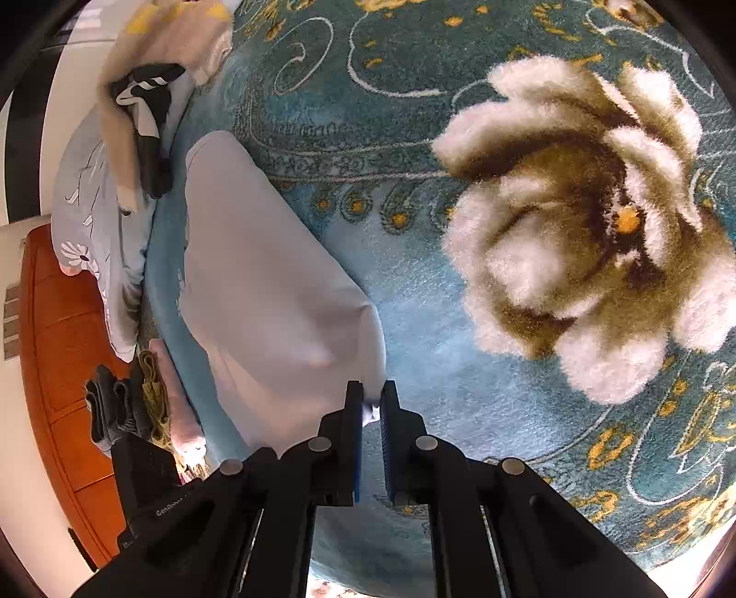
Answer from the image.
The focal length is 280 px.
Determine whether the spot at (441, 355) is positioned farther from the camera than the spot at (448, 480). Yes
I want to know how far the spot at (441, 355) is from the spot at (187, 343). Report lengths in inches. 15.5
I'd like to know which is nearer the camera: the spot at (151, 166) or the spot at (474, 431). spot at (474, 431)
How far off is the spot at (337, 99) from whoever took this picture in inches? 5.2
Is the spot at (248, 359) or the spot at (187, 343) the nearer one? spot at (248, 359)
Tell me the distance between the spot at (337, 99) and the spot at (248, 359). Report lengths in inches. 7.5
